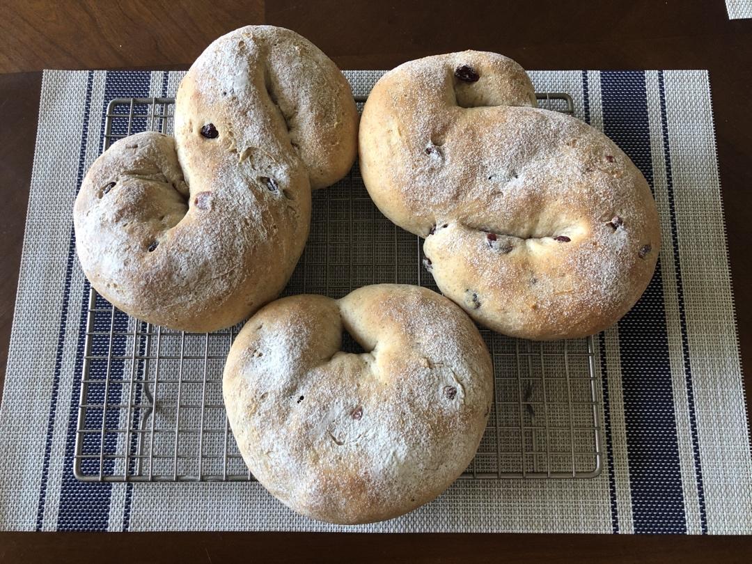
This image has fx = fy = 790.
Where along the depth axis is the flour-dusted bread loaf at 218,184, counting from the camera?
1) 841 mm
2) 526 mm
2) 526 mm
Of pixel 698,21 and pixel 500,134, which sits deeper in the scene?
1) pixel 698,21
2) pixel 500,134
1) pixel 698,21
Pixel 397,147 is how far from the camera?
1) 540 mm
2) 328 mm
1) 540 mm
So how far away from us is pixel 83,378 in this picture?
1) 62 mm
2) 575 mm
3) 274 mm
4) 131 mm
2) 575 mm
What is the Euclidean distance between the flour-dusted bread loaf at 218,184 and pixel 500,134?
1) 194 mm
2) 90 mm
1) 194 mm
